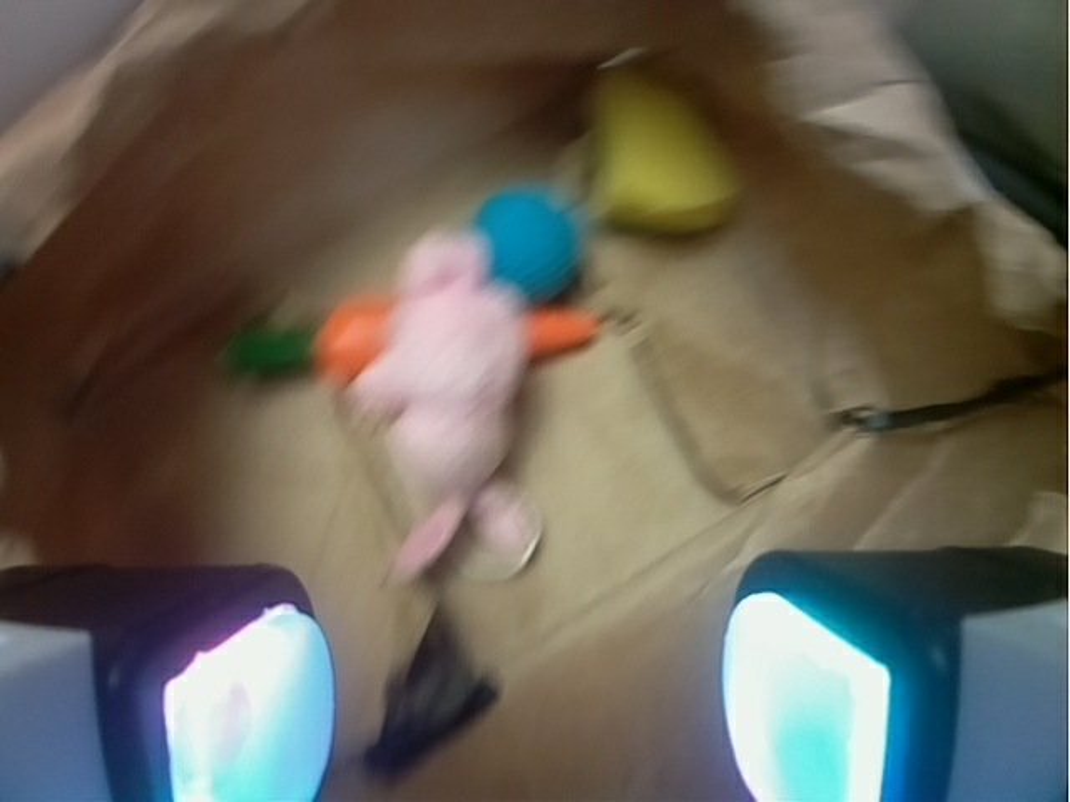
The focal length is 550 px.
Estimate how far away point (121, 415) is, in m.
0.197
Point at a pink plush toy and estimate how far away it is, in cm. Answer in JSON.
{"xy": [448, 376], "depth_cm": 15.3}
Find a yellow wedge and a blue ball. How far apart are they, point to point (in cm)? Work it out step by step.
Yellow wedge: pixel (659, 159), depth ≈ 18.1 cm
Blue ball: pixel (527, 243), depth ≈ 17.7 cm
Difference in the image plane ≈ 5.3 cm
Depth difference = 18.1 - 17.7 = 0.4 cm
Distance = √(difference in the image plane² + depth difference²) = √(5.3² + 0.4²) = 5.3 cm
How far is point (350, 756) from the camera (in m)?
0.175
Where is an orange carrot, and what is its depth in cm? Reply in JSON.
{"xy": [361, 335], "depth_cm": 18.2}
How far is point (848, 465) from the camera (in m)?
0.175
